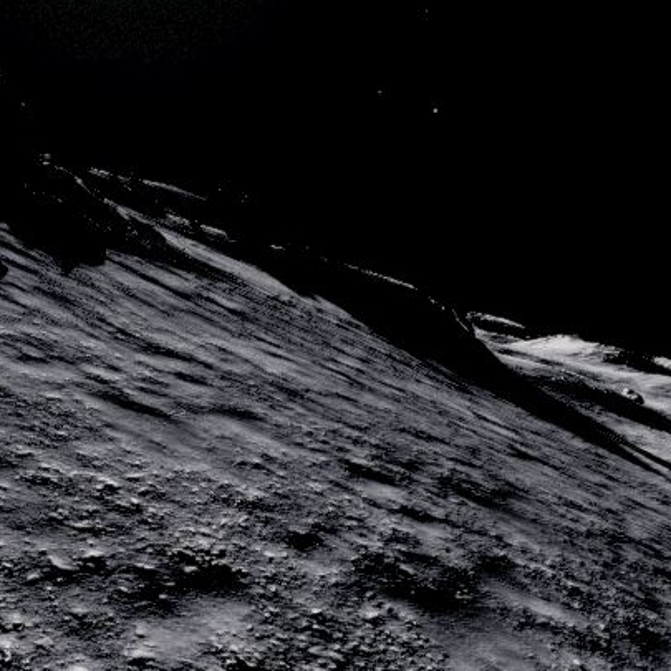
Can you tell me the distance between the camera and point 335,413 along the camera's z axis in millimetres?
10194

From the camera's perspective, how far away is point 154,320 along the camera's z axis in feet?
36.1

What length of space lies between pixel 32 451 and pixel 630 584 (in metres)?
8.55

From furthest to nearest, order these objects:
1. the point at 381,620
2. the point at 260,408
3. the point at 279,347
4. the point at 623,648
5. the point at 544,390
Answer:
the point at 544,390
the point at 279,347
the point at 260,408
the point at 623,648
the point at 381,620

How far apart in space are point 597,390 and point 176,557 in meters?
64.7

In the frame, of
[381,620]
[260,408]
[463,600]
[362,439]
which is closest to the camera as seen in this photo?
[381,620]

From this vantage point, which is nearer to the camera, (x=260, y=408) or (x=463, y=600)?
(x=463, y=600)

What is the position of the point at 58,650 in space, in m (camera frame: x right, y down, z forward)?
(-1.58, 1.80, 2.90)

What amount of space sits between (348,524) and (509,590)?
2.10 meters

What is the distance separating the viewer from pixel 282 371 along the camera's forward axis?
11.6 m

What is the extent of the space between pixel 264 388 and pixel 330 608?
5795mm

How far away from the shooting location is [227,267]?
1113 inches

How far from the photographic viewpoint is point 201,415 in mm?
7255

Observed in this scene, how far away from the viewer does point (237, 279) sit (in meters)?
24.4

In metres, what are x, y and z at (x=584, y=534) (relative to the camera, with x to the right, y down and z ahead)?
(4.66, 3.74, 9.46)

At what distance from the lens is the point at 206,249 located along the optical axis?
33.4 meters

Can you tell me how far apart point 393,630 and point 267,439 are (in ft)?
11.7

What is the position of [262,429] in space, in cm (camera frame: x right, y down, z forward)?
(-106, 141, 769)

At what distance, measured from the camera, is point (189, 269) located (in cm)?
2054

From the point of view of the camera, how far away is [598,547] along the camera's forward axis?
9.05 metres

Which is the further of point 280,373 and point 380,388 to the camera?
point 380,388

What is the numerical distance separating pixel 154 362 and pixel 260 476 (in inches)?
133

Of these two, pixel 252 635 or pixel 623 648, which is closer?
pixel 252 635
